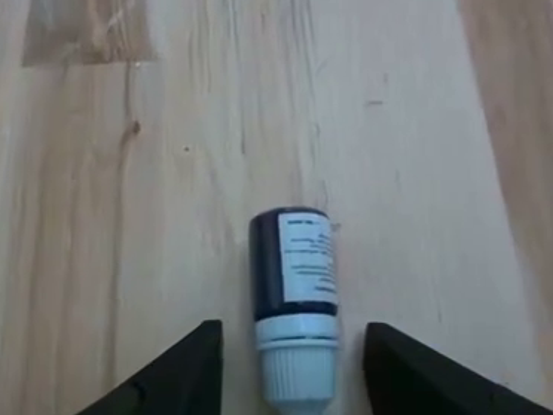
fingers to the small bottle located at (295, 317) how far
I'd put it at 1.3 cm.
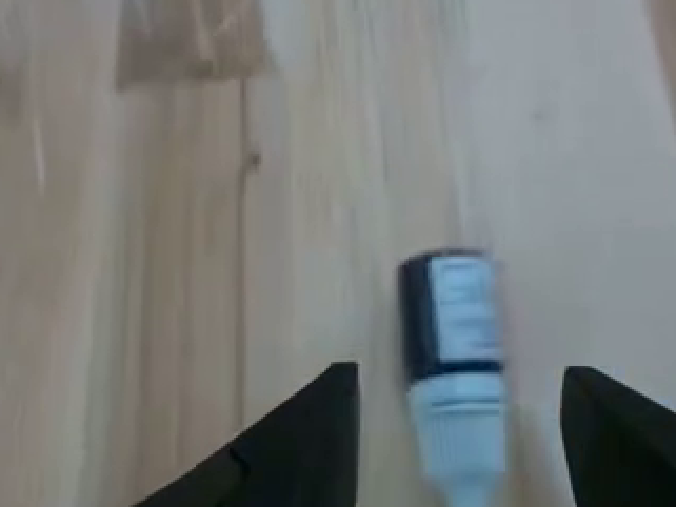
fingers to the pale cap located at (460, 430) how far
I'd put it at 1.4 cm.
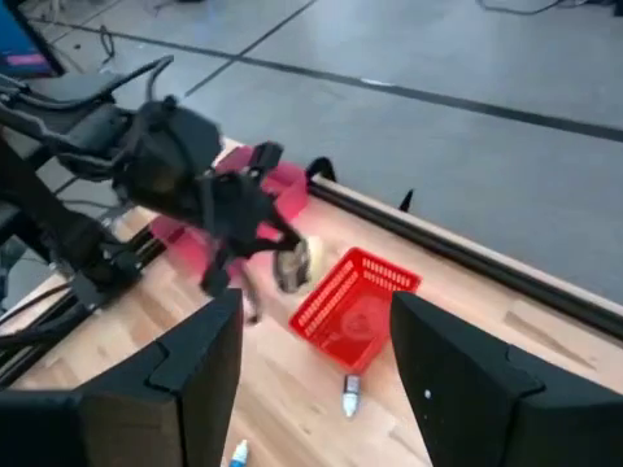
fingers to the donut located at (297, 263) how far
I'd put it at 40.6 cm.
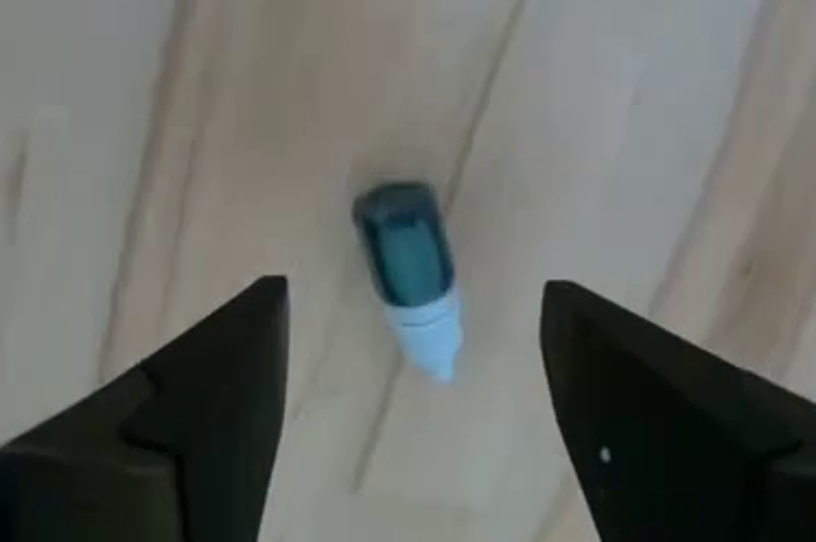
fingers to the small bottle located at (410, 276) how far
I'd put it at 4.4 cm.
